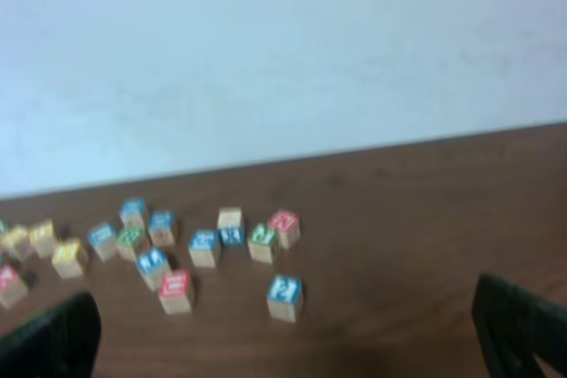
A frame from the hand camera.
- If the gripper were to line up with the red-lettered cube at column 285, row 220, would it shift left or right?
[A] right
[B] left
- A
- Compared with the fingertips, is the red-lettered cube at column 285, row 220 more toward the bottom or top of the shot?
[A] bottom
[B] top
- B
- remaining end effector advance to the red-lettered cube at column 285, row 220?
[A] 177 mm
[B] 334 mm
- B
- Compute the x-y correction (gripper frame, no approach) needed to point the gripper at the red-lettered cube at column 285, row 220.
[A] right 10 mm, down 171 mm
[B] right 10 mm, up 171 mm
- A
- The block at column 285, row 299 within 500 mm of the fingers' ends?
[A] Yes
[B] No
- A
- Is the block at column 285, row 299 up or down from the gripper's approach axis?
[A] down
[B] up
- A
